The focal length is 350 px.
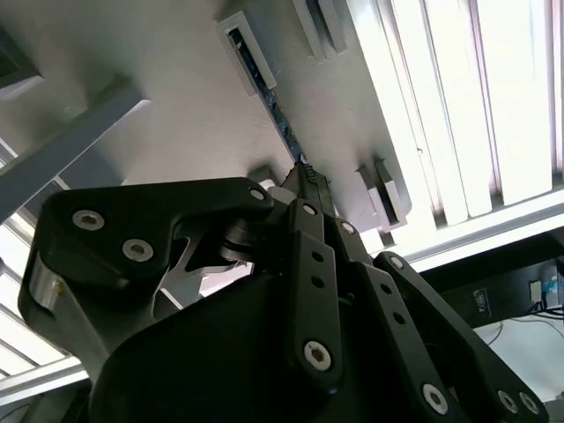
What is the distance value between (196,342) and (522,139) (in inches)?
9.15

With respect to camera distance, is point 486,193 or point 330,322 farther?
point 486,193

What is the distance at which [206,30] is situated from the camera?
0.174m

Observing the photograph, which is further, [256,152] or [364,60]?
[256,152]

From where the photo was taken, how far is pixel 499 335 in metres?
1.382

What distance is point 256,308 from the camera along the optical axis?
0.080 m

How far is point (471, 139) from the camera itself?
0.215m

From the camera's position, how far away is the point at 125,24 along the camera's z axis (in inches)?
6.78

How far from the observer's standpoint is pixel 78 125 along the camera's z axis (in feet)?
0.461

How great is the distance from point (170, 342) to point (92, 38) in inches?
6.87

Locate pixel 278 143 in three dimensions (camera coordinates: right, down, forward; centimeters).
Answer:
(-0.1, -3.9, 20.8)

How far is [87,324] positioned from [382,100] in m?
0.182

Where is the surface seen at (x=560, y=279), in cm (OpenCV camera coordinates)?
(74.1, 18.9, 91.6)

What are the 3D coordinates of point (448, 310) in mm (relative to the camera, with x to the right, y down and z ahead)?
(49, 30, 102)

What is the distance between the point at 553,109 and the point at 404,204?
0.101m

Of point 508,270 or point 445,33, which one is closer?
point 445,33

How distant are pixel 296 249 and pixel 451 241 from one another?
20.9 centimetres

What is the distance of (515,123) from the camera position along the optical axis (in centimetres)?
20.9

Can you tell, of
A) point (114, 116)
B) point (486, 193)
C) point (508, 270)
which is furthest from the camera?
point (508, 270)

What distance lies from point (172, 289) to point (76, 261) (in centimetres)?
15.9

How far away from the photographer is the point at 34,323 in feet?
0.285

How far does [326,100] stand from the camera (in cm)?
19.4

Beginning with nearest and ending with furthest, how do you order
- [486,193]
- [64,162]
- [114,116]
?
1. [64,162]
2. [114,116]
3. [486,193]
